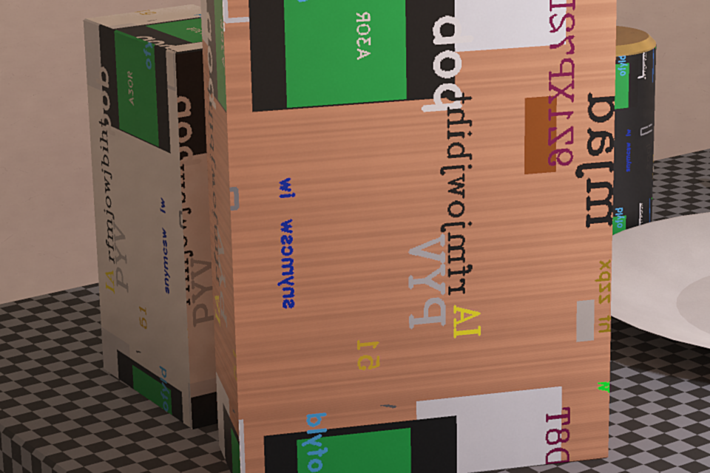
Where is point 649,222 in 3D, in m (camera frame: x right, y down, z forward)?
(0.166, -0.008, 1.183)

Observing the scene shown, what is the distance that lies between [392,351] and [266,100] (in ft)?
0.40

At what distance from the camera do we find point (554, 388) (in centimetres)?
89.3

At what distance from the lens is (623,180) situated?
1.16 metres

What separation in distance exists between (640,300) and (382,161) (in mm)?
273

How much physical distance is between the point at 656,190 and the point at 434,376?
461 millimetres

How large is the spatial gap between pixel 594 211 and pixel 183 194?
7.09 inches

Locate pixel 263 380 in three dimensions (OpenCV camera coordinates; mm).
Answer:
(-38, 59, 862)

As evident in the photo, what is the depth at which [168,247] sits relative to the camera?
0.94 metres

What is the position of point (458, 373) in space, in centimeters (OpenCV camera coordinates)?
(4.3, 5.8, 88.0)

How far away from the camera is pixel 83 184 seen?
3.76m

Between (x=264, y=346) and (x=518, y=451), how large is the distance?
12.4cm

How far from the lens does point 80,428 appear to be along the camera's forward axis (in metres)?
0.95

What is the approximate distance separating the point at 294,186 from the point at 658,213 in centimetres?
46.4

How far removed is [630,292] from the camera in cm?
108.3

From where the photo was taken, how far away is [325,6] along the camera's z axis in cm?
82.2

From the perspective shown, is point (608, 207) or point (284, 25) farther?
point (608, 207)

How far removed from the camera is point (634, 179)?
1161mm

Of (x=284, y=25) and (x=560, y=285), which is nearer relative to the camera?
(x=284, y=25)

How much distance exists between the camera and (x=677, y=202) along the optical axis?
4.196ft
